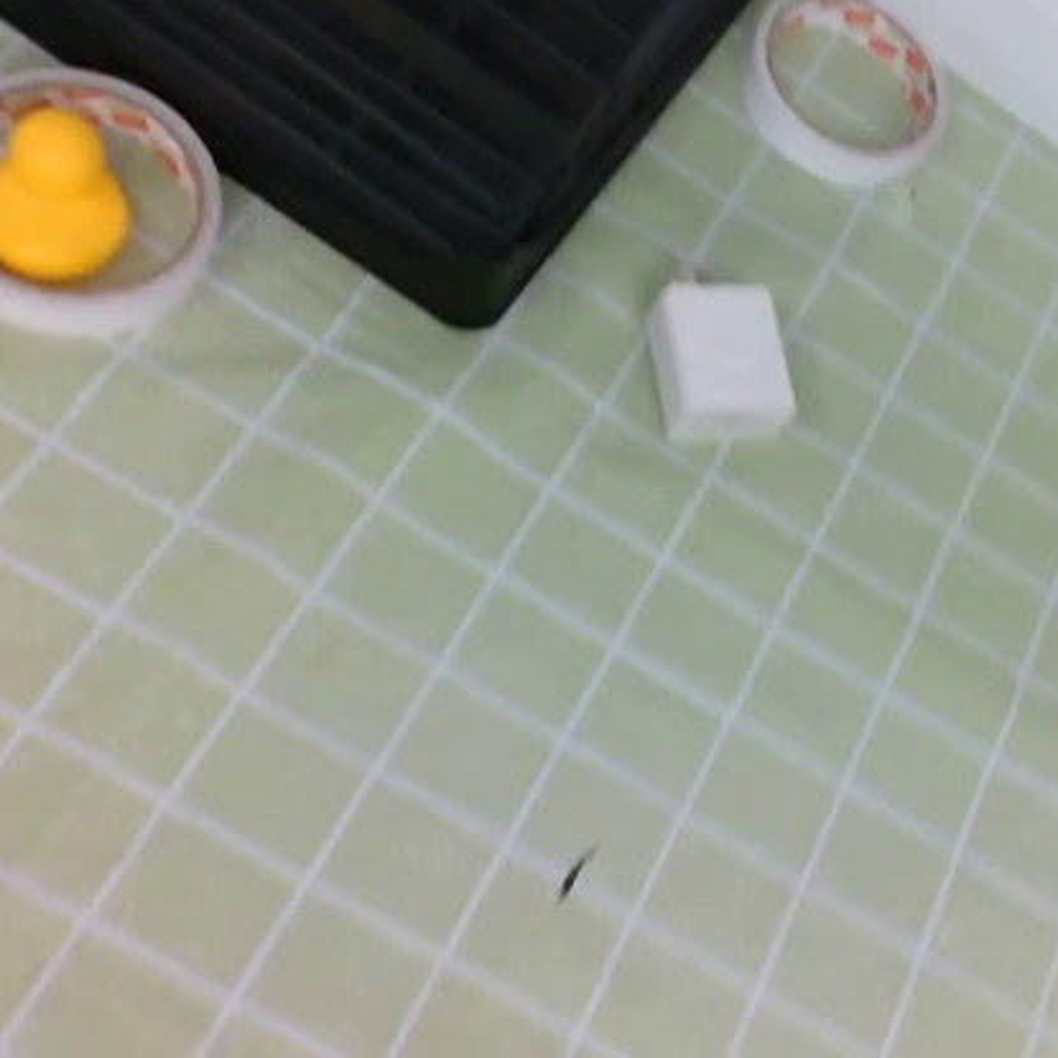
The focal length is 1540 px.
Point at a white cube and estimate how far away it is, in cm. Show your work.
Position in the image: (710, 332)
Opposite edges: (704, 287), (735, 437)
Apparent size = sqrt((735 - 704)^2 + (437 - 287)^2) = 153 px
True size ≈ 5.6 cm
Distance = focal length * true size / apparent size = 1540 * 5.6 / 153 = 56.4 cm
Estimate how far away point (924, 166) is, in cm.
66.3
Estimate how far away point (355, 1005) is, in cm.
45.5
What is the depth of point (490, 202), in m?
0.540
